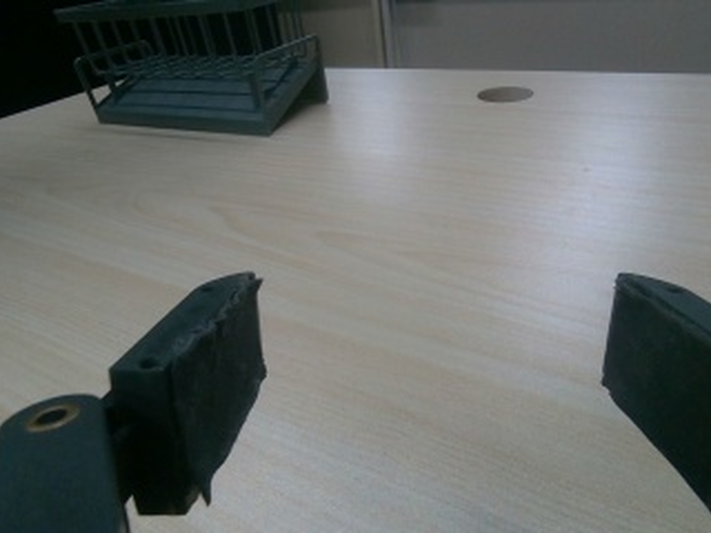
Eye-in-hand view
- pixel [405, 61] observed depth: 69.1 in.
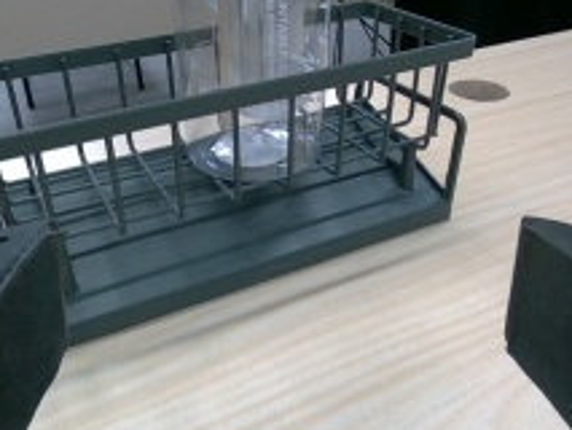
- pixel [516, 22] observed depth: 56.9 in.
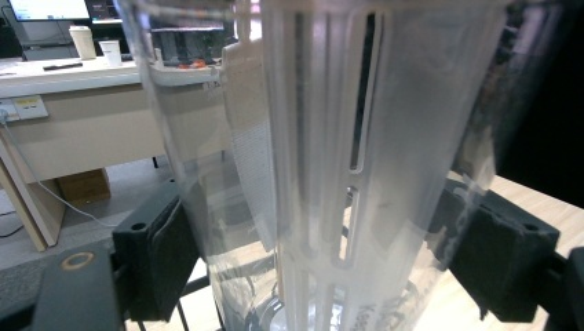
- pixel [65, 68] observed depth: 48.8 in.
